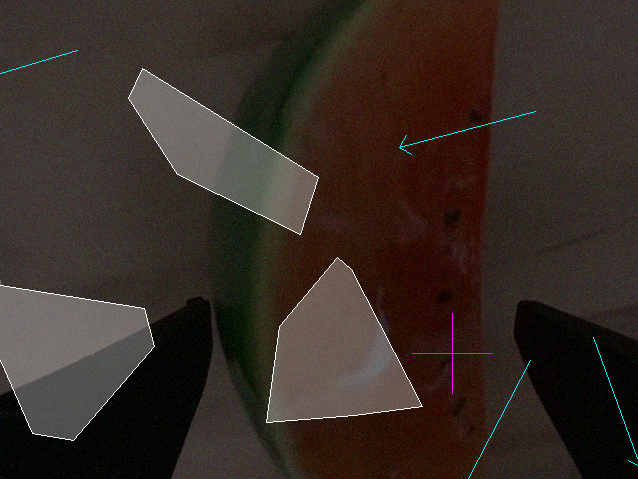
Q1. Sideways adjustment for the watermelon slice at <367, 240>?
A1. left by 0.4 cm

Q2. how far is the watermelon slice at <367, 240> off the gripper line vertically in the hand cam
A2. up by 2.9 cm

